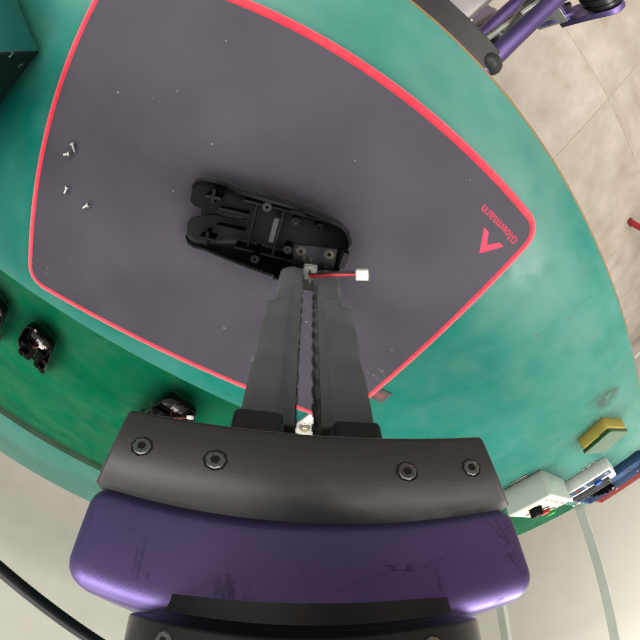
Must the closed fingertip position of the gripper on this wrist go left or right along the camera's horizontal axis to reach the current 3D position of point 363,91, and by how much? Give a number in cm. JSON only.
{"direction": "right", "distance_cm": 2.9}

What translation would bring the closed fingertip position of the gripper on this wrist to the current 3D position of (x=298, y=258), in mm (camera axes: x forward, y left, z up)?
(-7, 5, 12)

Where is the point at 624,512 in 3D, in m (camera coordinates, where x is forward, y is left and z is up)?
(0.931, -1.610, -1.018)

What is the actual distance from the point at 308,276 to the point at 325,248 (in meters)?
0.017

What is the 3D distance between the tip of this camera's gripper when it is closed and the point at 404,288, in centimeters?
8.3

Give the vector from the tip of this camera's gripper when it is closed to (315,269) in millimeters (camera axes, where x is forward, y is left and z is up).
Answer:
(-8, -4, 6)

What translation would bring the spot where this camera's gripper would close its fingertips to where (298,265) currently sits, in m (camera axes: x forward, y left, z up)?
(-0.005, 0.005, 0.009)

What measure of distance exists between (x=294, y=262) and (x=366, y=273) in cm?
4.1

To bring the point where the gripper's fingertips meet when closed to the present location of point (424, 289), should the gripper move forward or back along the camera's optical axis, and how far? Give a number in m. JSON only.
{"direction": "forward", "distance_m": 0.052}

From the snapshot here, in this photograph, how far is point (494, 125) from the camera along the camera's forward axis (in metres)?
0.149

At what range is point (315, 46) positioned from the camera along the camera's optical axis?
0.408ft

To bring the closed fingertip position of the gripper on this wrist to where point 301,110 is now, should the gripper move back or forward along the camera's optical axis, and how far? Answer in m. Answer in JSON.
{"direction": "back", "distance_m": 0.020}

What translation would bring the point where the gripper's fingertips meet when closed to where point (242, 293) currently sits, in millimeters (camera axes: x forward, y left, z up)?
(52, 48, -1)

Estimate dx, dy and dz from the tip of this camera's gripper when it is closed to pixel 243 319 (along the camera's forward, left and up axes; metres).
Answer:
(0.066, 0.050, -0.019)

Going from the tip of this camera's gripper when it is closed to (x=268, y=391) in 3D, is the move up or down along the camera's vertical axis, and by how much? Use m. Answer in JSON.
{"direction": "down", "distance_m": 0.038}

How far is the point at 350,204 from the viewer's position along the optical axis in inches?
7.15

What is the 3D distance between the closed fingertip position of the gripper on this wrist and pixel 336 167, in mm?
69

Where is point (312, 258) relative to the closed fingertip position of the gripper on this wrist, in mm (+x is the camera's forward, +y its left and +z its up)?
(-7, -2, 12)

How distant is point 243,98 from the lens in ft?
0.464

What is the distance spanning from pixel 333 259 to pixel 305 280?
0.019m
